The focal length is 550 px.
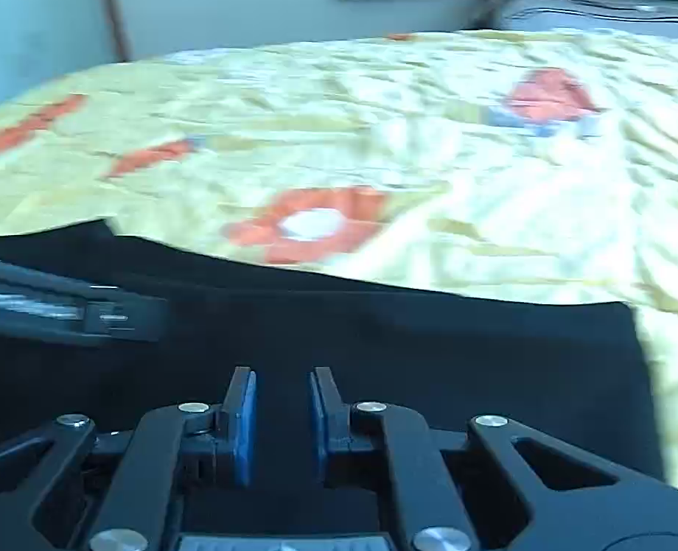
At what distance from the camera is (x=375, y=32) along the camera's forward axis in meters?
1.425

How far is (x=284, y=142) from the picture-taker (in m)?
0.423

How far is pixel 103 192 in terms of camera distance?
1.274ft

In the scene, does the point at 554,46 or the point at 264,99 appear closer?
the point at 264,99

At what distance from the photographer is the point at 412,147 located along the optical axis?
1.271ft

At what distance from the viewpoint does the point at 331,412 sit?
10.4 centimetres

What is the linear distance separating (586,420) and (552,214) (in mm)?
152

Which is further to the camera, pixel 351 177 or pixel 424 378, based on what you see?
pixel 351 177

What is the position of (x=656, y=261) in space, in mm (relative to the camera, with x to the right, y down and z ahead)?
(164, -5, 249)

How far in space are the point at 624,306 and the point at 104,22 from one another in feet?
5.581

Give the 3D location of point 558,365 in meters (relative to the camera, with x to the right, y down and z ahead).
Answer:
(0.084, 0.034, 0.198)

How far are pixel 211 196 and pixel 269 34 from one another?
4.279ft

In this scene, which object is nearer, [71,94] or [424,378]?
[424,378]

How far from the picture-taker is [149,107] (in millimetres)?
560

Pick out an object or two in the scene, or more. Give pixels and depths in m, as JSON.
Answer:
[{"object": "pants", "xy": [472, 349], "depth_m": 0.209}]

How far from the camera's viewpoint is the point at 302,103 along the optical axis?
501 mm

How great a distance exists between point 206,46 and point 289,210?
1.425m

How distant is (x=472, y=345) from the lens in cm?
21.1
